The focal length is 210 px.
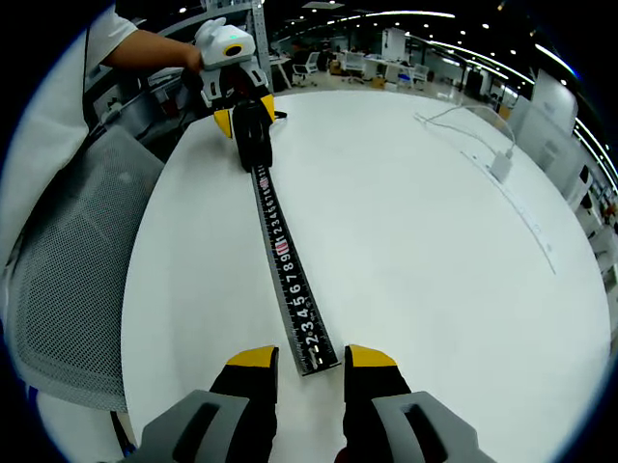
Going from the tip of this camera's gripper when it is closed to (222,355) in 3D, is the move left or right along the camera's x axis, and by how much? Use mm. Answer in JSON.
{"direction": "left", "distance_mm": 73}

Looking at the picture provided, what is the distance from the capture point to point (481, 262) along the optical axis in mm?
166

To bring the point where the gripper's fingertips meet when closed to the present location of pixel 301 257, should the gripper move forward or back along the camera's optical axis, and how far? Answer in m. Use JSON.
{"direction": "forward", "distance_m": 0.053}

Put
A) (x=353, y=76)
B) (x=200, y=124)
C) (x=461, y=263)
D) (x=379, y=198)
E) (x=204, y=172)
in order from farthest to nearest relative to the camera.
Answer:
(x=353, y=76), (x=200, y=124), (x=204, y=172), (x=379, y=198), (x=461, y=263)

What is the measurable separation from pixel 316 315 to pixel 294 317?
0.016 m

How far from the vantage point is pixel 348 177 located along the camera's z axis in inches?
9.33

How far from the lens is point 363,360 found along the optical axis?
0.085 metres

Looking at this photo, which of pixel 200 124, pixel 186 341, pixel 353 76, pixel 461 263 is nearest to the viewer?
pixel 186 341

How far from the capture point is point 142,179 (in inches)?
10.46

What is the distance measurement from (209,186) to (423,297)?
0.277 m

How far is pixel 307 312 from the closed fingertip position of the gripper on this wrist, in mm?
22

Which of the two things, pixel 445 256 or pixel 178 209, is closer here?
pixel 445 256

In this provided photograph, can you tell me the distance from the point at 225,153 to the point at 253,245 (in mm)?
199

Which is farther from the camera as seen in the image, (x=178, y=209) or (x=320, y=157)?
(x=320, y=157)

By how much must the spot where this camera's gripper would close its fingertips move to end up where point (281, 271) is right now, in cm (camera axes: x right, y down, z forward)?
(-2.8, -4.1, 3.7)

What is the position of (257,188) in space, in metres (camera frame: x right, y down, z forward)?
(-0.063, -0.066, 0.227)

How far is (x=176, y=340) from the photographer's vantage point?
136mm

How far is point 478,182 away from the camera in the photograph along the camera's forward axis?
24.1 cm

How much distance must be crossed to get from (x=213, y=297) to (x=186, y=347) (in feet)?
0.172

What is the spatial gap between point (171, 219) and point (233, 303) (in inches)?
5.83

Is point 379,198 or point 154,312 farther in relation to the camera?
point 379,198

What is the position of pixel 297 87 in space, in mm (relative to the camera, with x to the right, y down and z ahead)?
(-235, -2720, 2747)

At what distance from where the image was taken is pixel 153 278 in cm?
16.8

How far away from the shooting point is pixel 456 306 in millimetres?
145

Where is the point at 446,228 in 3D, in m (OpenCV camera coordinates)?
(0.150, -0.019, 0.192)

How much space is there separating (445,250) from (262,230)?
18.7 centimetres

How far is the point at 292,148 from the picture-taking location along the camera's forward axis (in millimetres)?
279
